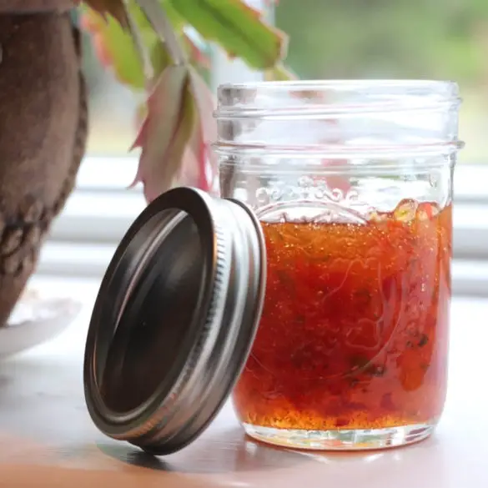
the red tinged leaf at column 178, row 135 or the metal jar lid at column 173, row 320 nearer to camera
The metal jar lid

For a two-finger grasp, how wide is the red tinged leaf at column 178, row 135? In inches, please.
Approximately 0.9 inches

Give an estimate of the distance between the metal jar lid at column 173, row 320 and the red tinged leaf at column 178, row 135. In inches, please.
Approximately 3.4 inches

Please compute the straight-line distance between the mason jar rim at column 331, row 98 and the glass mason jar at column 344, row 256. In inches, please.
Approximately 1.9 inches

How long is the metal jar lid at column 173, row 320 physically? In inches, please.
Approximately 2.6 inches

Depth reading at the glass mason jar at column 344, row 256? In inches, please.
Approximately 14.4 inches

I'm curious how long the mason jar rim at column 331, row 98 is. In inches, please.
Approximately 2.6 inches

